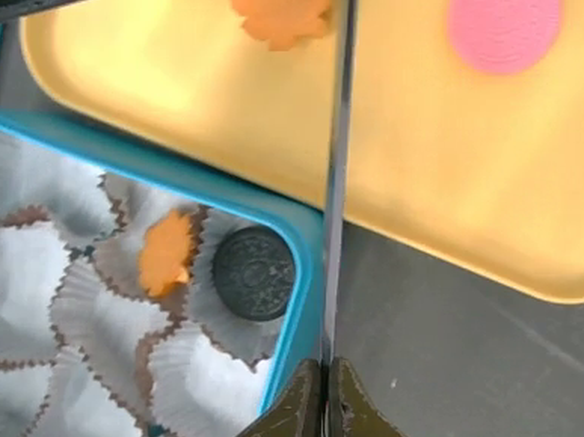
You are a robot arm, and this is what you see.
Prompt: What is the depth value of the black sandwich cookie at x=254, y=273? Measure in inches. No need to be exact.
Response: 11

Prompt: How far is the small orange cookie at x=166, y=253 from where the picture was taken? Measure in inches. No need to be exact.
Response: 11

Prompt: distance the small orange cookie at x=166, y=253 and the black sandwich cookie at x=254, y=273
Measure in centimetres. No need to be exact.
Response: 4

